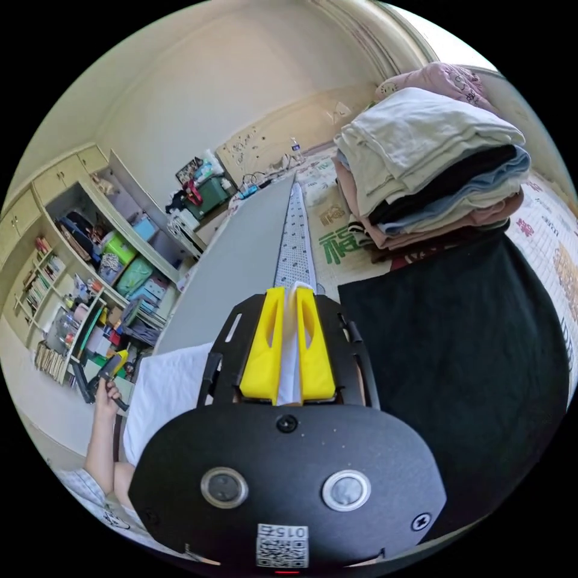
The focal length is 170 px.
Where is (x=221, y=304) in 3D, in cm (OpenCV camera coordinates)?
(-25.7, 2.9, 60.2)

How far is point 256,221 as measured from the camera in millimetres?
1045

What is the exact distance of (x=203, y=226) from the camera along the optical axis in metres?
2.497

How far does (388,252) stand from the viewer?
40.6 cm

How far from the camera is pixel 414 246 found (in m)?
0.367

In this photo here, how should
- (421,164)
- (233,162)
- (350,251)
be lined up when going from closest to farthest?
(421,164) → (350,251) → (233,162)

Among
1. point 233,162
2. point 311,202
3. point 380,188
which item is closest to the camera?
point 380,188

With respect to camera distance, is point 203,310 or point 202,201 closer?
point 203,310

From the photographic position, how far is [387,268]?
400mm

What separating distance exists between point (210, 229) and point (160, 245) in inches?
81.45

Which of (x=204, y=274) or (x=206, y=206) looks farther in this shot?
(x=206, y=206)

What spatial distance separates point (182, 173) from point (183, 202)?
0.749 m

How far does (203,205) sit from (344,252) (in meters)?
3.057

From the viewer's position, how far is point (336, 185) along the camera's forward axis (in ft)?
2.737

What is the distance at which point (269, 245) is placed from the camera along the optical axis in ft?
2.350

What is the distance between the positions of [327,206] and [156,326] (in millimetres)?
3446

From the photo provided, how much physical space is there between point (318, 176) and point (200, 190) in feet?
7.550

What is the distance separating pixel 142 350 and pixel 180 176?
3566mm

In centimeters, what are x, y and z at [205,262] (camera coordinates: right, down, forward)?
(-56.5, -22.3, 103.8)

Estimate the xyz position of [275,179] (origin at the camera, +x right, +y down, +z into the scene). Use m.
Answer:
(-0.214, -1.518, 1.939)

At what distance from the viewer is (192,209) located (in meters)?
2.596

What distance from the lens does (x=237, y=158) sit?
91.80 inches

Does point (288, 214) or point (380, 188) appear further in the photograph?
point (288, 214)
